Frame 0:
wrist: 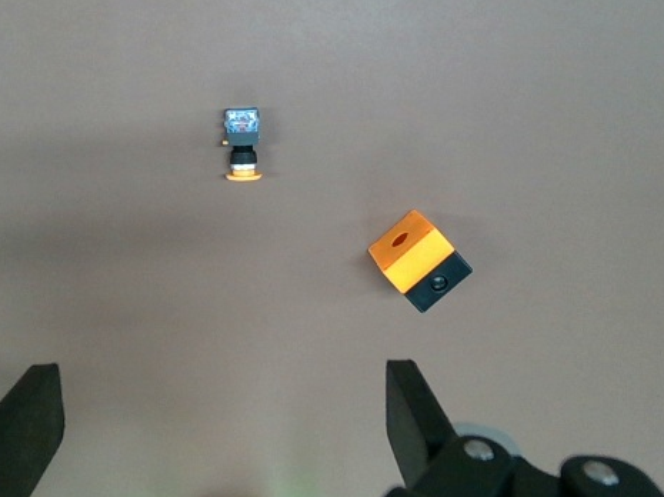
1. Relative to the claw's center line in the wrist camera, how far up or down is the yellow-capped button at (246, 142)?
4.1 centimetres up
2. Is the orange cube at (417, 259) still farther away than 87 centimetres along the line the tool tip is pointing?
no
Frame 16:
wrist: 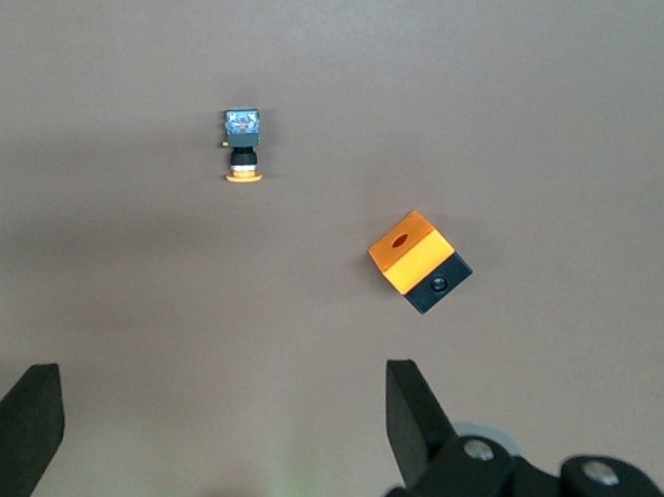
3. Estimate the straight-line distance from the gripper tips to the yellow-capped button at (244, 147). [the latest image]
43.6 centimetres
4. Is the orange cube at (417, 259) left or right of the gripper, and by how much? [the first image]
17.6 centimetres to the right
